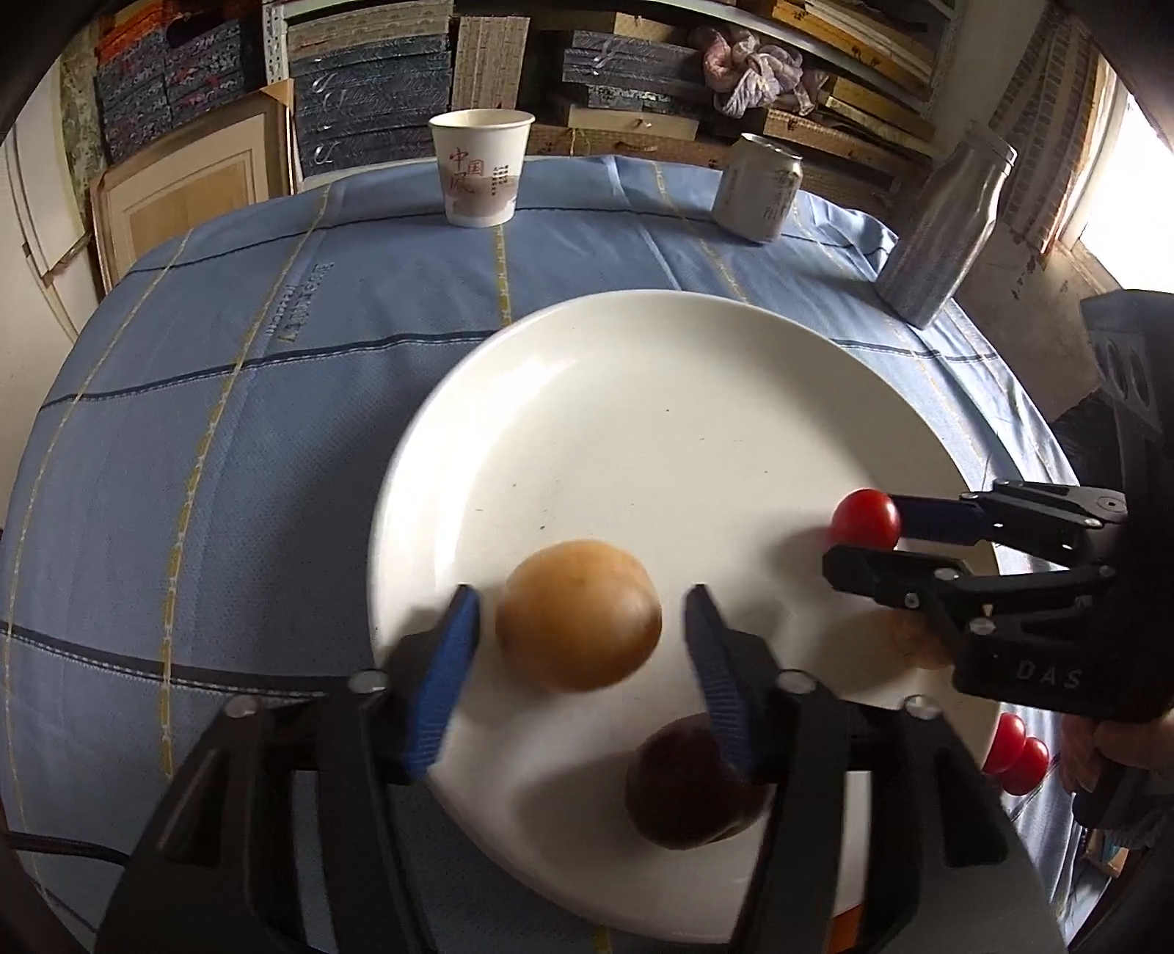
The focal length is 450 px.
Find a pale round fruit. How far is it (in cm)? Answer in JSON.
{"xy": [577, 621], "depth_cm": 10.7}
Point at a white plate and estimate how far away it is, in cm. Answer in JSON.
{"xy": [695, 432], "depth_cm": 19.0}
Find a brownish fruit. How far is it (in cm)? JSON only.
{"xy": [682, 796], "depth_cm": 8.4}
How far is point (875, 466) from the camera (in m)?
0.193
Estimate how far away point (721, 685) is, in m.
0.080
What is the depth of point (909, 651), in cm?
12.9
